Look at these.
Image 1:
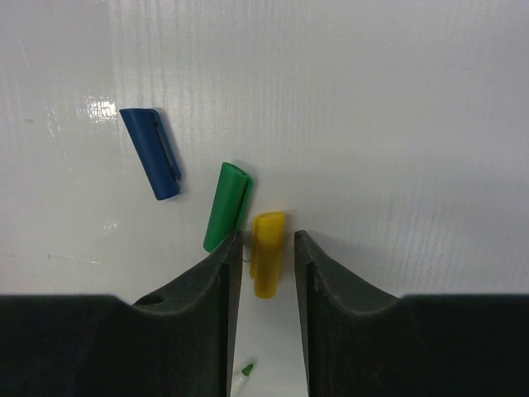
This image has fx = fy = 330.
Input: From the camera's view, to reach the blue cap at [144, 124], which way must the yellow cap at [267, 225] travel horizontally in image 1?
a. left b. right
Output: a
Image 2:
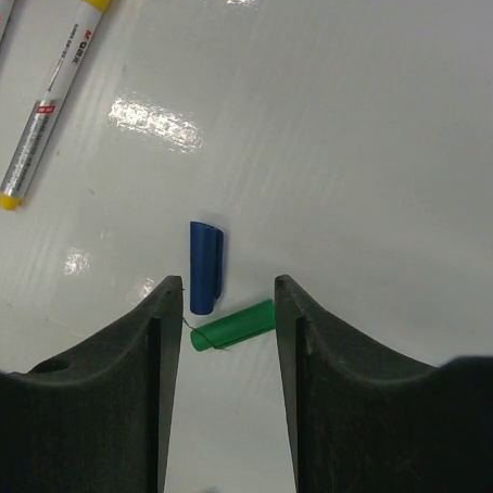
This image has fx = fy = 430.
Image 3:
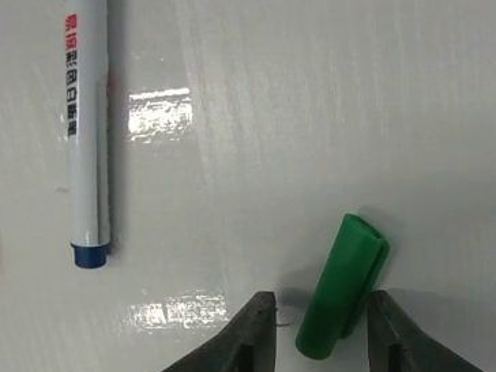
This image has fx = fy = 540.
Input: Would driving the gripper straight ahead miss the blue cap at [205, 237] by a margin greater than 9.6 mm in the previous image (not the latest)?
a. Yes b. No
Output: a
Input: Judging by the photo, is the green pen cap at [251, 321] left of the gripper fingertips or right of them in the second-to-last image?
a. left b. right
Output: b
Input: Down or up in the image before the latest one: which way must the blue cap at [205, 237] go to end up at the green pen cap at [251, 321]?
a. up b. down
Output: b
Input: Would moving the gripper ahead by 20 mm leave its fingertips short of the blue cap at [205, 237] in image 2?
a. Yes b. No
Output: a
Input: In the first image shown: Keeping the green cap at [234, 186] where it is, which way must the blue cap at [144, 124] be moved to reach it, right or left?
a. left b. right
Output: b
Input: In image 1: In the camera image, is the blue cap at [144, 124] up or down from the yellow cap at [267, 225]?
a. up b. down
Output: a
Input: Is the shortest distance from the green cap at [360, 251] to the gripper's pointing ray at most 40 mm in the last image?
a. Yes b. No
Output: a
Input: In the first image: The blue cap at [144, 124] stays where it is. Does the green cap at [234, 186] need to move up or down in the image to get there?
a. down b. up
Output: b
